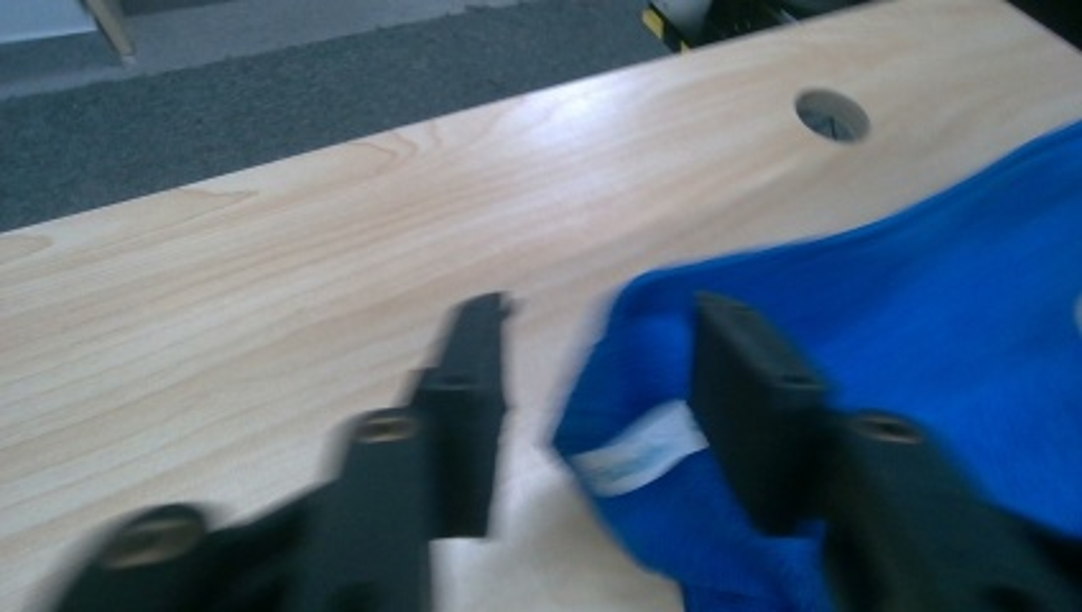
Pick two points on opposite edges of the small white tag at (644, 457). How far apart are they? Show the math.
Physical span ≈ 1.8 cm
Edges: (627, 430), (657, 477)
Apparent span = √((657 - 627)² + (477 - 430)²) = 56 px
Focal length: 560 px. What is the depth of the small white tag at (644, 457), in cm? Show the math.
Depth = focal length × physical span / apparent span = 560 × 1.8 / 56 = 18.0 cm
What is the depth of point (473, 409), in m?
0.07
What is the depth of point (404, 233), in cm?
26.6
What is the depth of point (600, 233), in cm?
27.9
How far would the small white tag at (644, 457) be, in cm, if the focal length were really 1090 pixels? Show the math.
Depth = focal length × physical span / apparent span = 1090 × 1.8 / 56 = 35.0 cm
